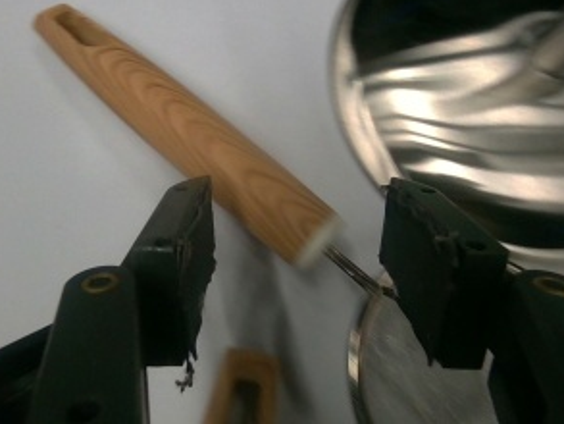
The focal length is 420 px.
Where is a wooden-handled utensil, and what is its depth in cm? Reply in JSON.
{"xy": [187, 135], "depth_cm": 12.9}
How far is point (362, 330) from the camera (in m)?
0.134
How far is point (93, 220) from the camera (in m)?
0.137
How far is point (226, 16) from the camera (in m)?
0.161
